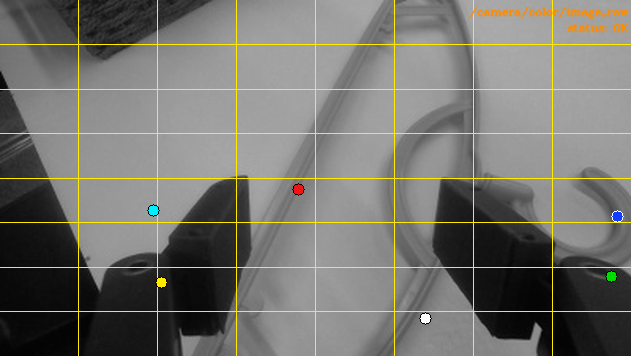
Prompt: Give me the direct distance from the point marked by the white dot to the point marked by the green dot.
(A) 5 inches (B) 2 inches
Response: (A) 5 inches

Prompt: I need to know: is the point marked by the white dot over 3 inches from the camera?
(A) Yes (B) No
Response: (A) Yes

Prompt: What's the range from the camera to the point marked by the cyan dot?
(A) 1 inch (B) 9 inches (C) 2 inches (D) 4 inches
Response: (B) 9 inches

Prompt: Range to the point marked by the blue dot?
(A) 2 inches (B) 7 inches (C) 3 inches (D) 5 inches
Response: (B) 7 inches

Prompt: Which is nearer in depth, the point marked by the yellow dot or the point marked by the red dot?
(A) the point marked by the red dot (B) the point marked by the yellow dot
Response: (B) the point marked by the yellow dot

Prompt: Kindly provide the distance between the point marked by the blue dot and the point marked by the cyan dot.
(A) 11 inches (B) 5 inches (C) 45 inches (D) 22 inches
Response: (A) 11 inches

